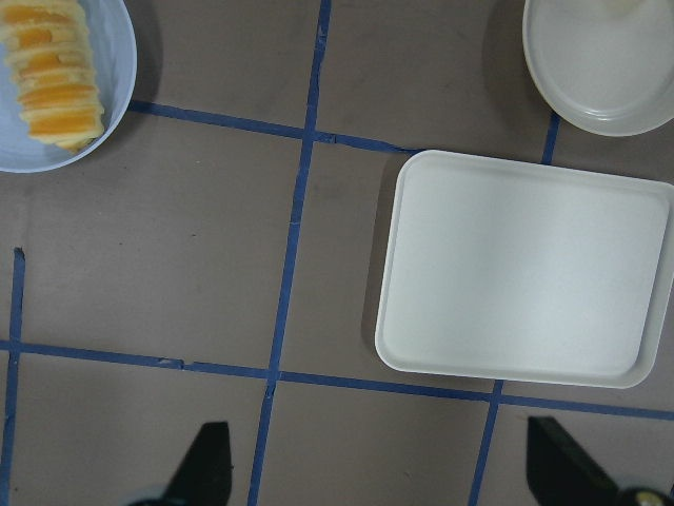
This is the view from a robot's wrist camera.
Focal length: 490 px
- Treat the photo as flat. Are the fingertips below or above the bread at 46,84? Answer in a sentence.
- The fingertips appear below the bread at 46,84 in the photo.
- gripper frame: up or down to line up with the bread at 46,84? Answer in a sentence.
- Shift up.
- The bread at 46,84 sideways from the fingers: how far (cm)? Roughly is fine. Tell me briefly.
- 25 centimetres to the left, more or less.
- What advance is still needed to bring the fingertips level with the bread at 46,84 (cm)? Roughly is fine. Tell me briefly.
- The bread at 46,84: 25 centimetres.
